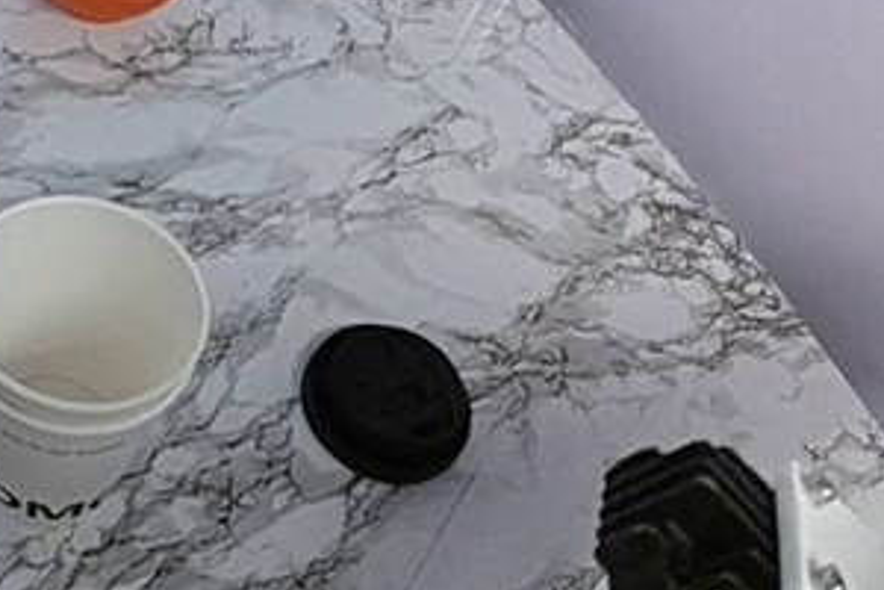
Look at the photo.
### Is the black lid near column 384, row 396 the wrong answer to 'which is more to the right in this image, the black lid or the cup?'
No

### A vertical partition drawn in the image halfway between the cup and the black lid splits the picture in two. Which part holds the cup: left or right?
Left

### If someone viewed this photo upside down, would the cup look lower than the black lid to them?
Yes

